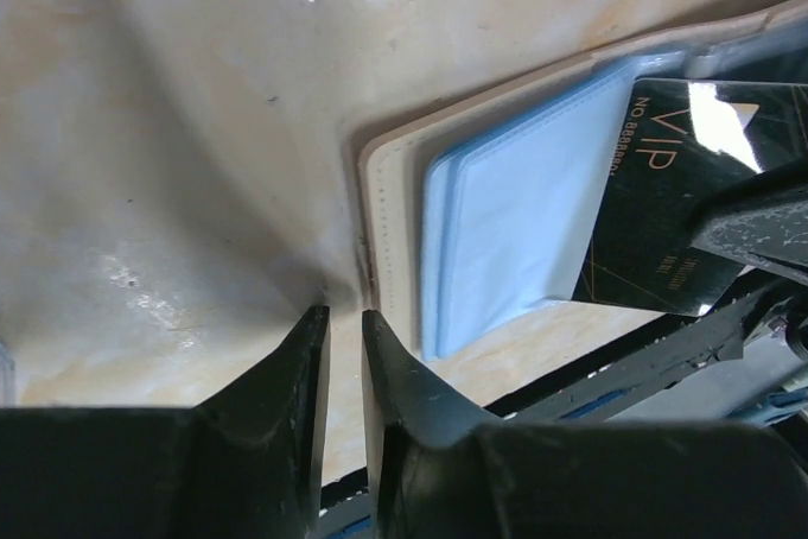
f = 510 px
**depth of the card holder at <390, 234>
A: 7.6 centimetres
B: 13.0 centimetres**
B

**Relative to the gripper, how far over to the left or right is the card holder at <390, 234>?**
right by 1.2 centimetres

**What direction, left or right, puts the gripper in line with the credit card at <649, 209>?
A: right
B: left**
A

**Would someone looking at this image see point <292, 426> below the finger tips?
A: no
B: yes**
B

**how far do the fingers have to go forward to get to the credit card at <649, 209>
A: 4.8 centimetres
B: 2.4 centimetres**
B

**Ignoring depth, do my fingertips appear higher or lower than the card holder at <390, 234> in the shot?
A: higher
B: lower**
B

